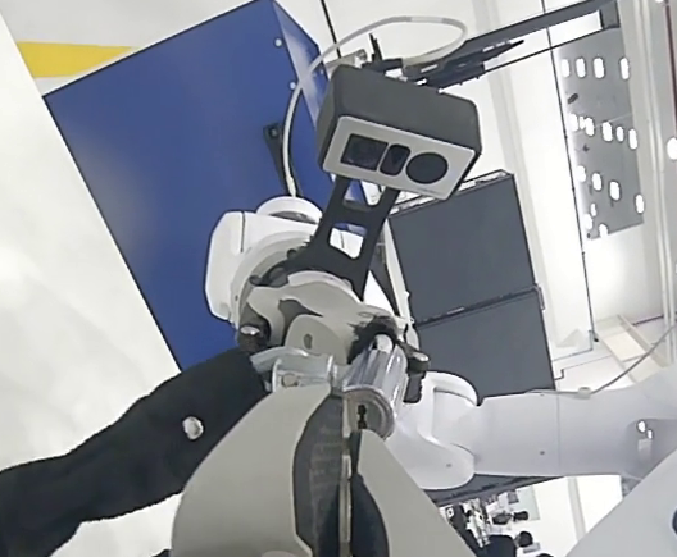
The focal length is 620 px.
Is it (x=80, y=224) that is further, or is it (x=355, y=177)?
(x=80, y=224)

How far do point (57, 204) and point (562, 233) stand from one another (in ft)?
21.49

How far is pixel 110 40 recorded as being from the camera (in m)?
2.41

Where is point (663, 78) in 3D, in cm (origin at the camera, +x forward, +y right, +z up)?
(656.1, 321.7, 195.7)

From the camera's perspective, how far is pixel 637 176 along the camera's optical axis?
21.621 feet

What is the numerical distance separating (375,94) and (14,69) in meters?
0.47

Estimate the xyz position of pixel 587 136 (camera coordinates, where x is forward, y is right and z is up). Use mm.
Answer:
(6517, 2475, 1388)

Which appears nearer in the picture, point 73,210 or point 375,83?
point 375,83

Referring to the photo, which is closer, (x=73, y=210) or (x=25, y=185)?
(x=25, y=185)

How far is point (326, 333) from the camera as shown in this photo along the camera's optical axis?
8.67 inches

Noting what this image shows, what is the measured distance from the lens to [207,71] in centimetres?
83.4

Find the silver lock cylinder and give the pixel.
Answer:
(376, 388)

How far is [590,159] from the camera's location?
6.54 metres

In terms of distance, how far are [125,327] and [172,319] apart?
0.25m

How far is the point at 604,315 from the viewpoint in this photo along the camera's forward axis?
6667 mm

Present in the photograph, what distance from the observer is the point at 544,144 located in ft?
21.28

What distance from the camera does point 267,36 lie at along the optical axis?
0.82m

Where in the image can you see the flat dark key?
(341, 489)

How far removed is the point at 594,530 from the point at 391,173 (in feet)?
1.11
